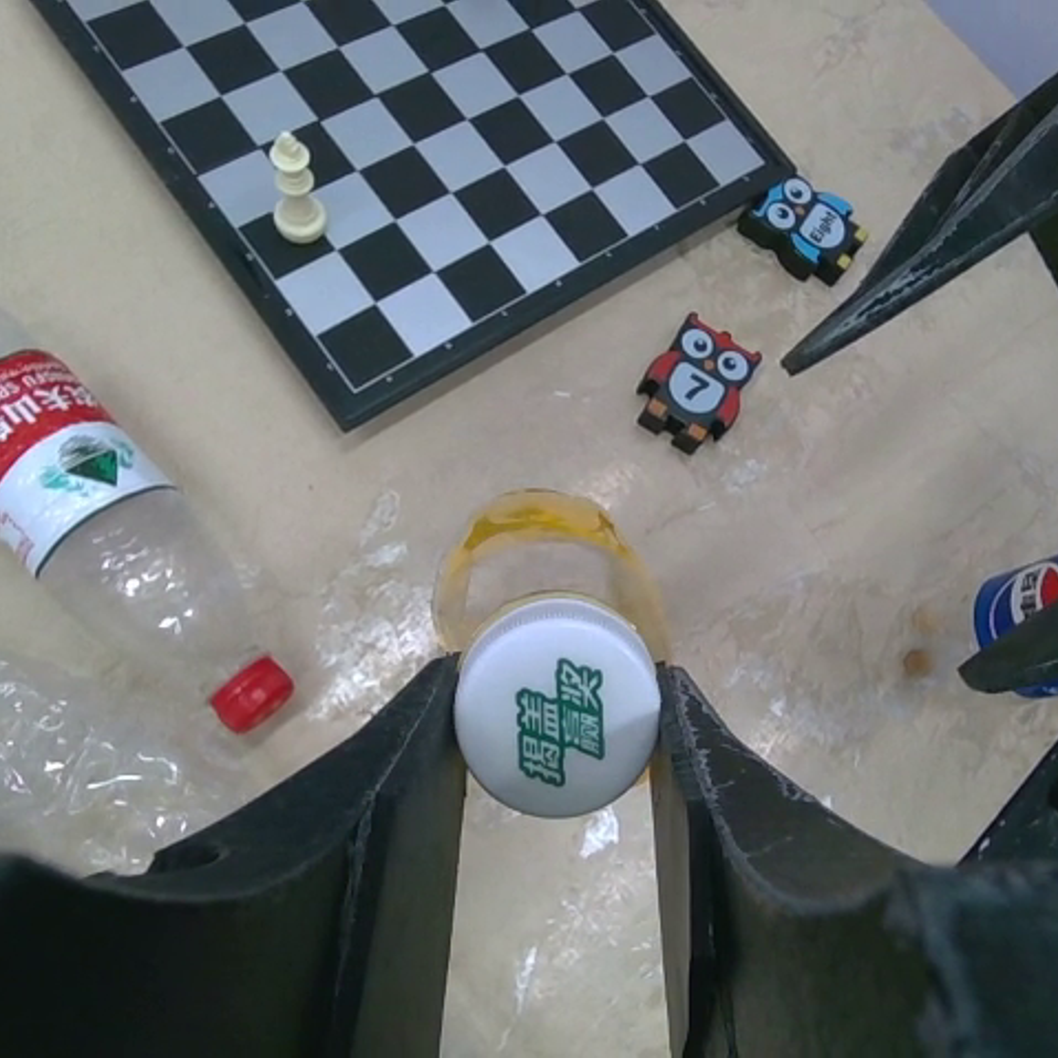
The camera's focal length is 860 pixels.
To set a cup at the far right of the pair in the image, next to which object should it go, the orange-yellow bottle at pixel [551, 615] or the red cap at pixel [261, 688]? The orange-yellow bottle.
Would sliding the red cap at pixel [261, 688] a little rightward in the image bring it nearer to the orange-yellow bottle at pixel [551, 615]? Yes.
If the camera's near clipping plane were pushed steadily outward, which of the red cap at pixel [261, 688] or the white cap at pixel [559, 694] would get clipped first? The white cap.
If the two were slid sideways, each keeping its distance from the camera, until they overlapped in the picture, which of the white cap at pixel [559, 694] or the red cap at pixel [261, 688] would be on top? The white cap.
